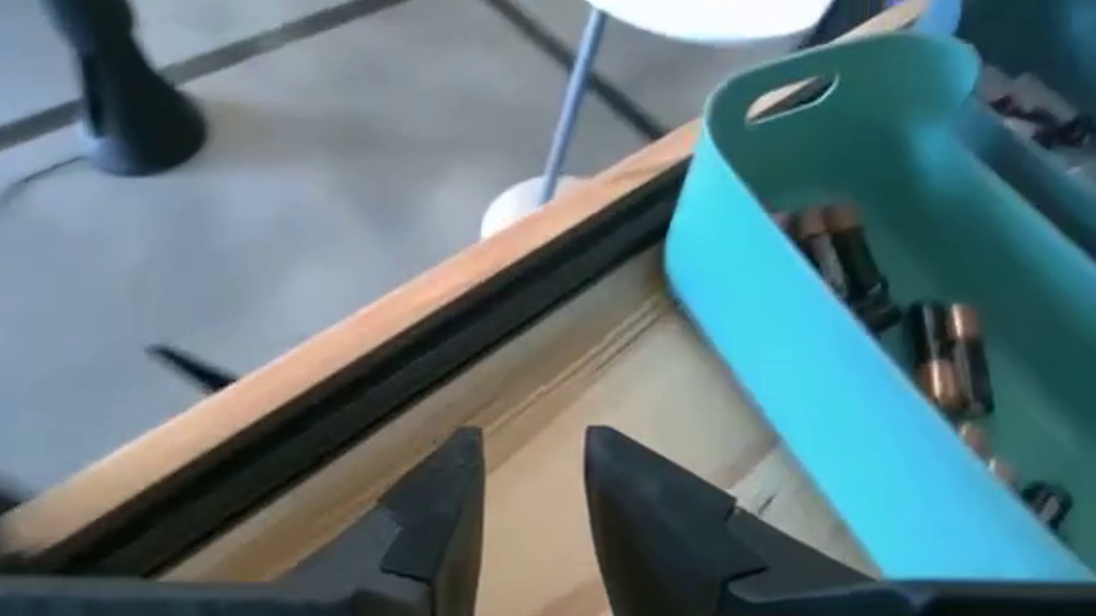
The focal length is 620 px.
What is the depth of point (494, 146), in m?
1.51
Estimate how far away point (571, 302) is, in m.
0.26
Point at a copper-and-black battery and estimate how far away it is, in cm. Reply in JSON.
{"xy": [970, 361], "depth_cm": 23.7}
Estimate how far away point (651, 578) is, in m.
0.08
